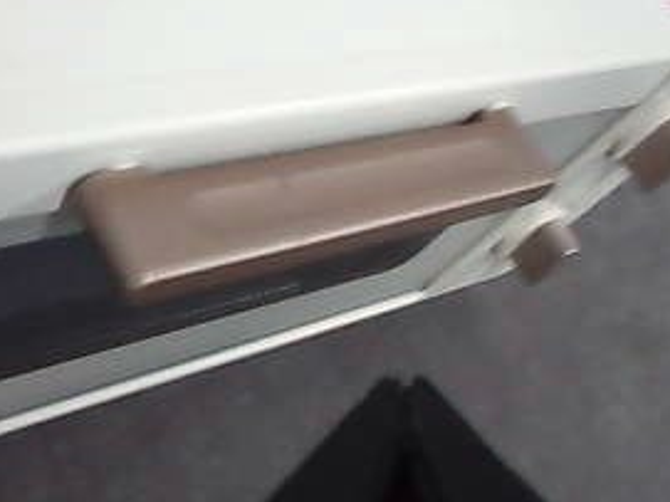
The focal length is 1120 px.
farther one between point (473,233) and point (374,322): point (374,322)
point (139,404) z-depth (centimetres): 42.5
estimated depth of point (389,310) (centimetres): 47.6
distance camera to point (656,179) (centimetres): 41.2
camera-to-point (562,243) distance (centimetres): 45.3
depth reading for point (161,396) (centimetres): 43.2
